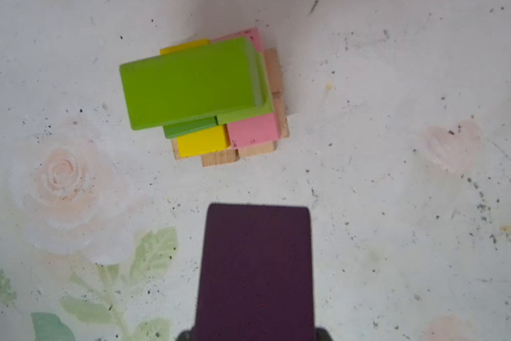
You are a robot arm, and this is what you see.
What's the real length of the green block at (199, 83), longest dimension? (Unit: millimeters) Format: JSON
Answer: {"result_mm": 63}
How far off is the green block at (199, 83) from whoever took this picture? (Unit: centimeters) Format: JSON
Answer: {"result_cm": 15.3}
